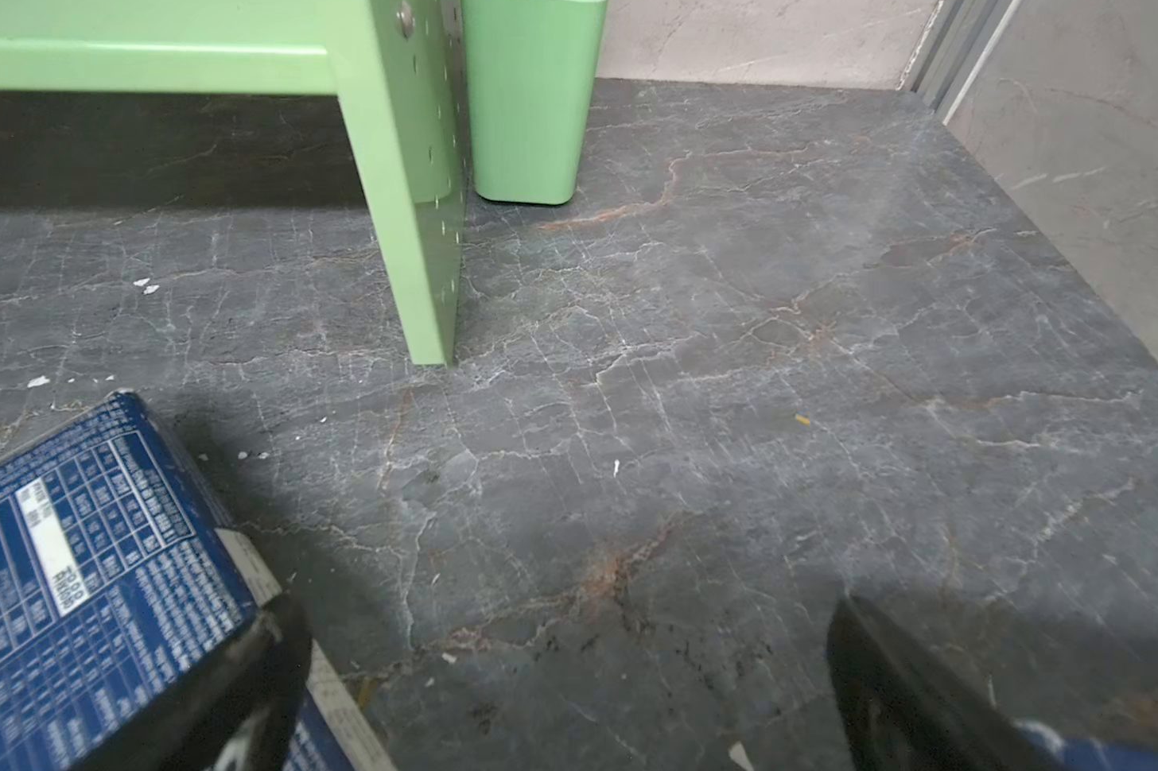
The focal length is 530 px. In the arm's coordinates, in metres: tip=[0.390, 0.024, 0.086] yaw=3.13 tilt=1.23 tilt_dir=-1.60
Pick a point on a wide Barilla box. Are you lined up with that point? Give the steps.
Wide Barilla box: pixel (41, 596)
Going straight down, the gripper lands at: (550, 709)
Gap right in the image ≈ -0.129 m
Gap up in the image ≈ 0.017 m
Image right, in the arm's axes = (cos(yaw), sin(yaw)) = (cos(3.13), sin(3.13)) = (-1.000, 0.012)
Image up, in the arm's axes = (-sin(yaw), cos(yaw)) = (-0.012, -1.000)
Move = gap right * image right + gap up * image up = -0.129 * (-1.000, 0.012) + 0.017 * (-0.012, -1.000) = (0.129, -0.019) m
New position = tip + move = (0.390, 0.024) + (0.129, -0.019) = (0.519, 0.005) m
Length of the move = sqrt(0.129^2 + (-0.019)^2) = 0.130 m
Lined up (within 0.02 m)? 0.130 >= 0.02, so no
